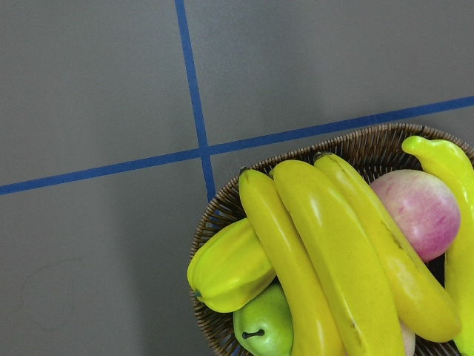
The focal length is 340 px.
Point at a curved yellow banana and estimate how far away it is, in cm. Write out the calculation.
Location: (344, 259)
Opposite edges: (315, 269), (371, 245)
Size in the image = sqrt((371 - 315)**2 + (269 - 245)**2) = 61 px
Physical size ~ 4.3 cm
Distance = focal length * physical size / size in the image = 340 * 4.3 / 61 = 24.0 cm
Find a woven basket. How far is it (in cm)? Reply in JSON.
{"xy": [371, 148], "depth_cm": 33.8}
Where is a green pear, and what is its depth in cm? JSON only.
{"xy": [262, 322], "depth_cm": 28.5}
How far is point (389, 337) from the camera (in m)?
0.24
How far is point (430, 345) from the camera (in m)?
0.33
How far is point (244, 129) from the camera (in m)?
0.37
